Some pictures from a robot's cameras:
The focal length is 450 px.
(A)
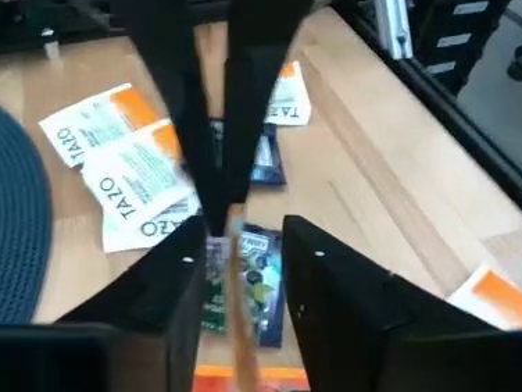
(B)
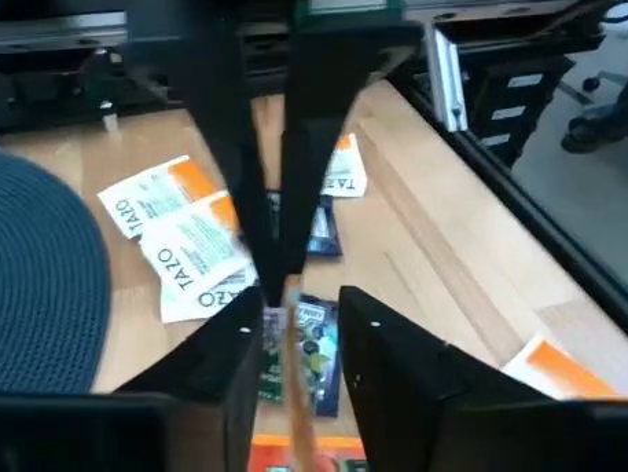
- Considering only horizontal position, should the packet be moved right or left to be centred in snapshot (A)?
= right
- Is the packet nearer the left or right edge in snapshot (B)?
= left
